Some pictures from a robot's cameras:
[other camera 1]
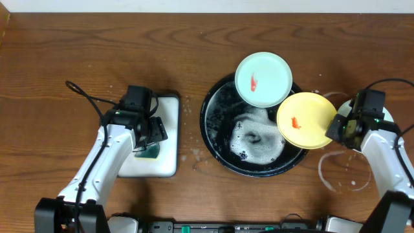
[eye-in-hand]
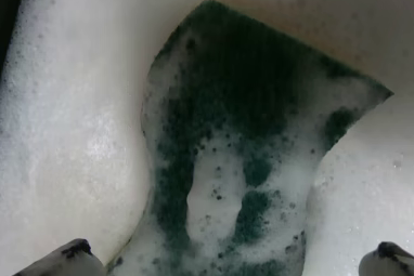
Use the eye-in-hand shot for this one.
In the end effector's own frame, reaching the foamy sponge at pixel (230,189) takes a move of 0 mm right, 6 mm up and 25 mm forward.
